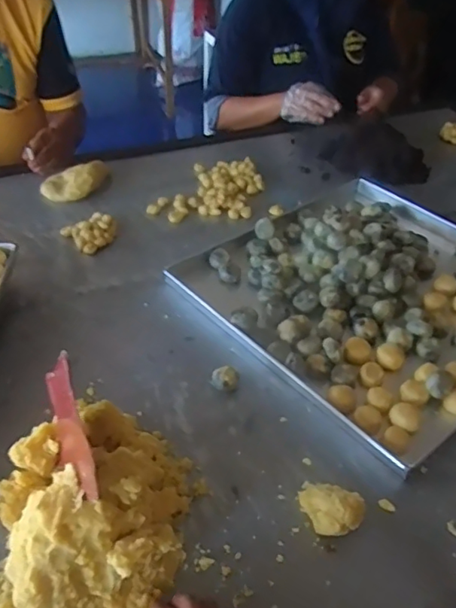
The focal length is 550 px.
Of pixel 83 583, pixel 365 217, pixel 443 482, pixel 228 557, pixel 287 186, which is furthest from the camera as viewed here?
pixel 287 186

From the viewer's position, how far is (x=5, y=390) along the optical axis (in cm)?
77.4

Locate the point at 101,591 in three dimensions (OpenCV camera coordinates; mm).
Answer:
(-123, 280, 522)

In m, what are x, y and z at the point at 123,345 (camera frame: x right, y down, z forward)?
(-0.156, 0.063, 0.829)

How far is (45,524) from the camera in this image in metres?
0.50

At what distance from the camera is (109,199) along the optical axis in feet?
3.64

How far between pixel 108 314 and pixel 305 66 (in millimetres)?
895

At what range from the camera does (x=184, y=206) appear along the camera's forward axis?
1106 millimetres

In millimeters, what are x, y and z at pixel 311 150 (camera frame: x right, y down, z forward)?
(193, -353, 1310)

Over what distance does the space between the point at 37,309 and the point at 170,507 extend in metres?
0.43

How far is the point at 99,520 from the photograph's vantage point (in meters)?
0.51

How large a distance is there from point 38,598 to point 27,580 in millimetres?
20

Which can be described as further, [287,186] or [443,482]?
[287,186]

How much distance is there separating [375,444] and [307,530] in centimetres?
15.0

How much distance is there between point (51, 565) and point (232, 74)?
4.146 feet

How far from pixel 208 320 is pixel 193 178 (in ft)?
1.43

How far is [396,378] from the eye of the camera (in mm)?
805

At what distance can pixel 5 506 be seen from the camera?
59.6 centimetres

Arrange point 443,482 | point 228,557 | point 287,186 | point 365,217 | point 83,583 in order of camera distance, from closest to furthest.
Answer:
point 83,583, point 228,557, point 443,482, point 365,217, point 287,186

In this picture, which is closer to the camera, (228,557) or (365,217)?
(228,557)

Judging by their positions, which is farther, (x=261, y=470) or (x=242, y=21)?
(x=242, y=21)

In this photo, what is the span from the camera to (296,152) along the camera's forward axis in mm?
1332

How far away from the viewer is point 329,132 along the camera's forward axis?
1306 millimetres
